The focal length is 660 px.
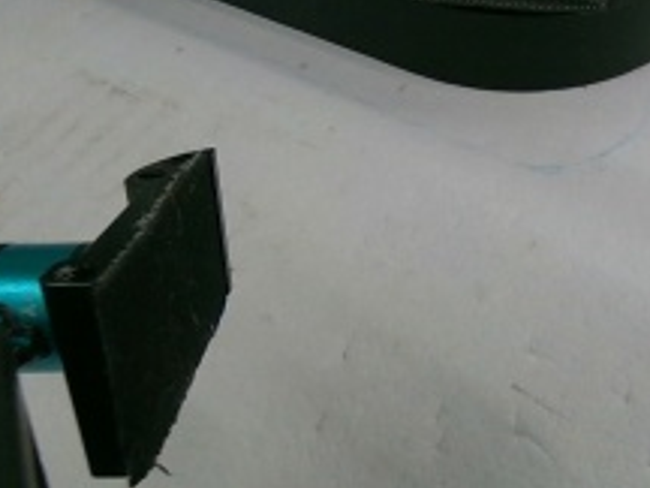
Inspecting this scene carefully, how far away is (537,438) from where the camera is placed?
146mm

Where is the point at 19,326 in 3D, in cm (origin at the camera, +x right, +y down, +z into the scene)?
(-3.7, 1.0, 8.4)

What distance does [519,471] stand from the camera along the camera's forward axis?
0.469ft

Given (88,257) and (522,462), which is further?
(522,462)

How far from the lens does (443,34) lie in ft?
0.670

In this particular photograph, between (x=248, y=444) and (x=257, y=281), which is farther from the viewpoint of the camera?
(x=257, y=281)

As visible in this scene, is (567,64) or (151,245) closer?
(151,245)

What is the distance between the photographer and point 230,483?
152 mm

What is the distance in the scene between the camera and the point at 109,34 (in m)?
0.261

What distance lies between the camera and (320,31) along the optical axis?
23.8 cm

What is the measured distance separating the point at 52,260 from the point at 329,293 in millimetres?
97

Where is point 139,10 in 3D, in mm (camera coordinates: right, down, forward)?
(-73, -94, 268)

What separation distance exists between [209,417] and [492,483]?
0.068 meters

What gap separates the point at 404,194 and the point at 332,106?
0.046 metres

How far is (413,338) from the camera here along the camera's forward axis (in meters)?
0.166

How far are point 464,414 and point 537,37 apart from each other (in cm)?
11.6

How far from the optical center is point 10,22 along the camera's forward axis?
27.5cm

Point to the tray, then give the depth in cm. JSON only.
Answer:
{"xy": [485, 34], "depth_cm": 19.7}
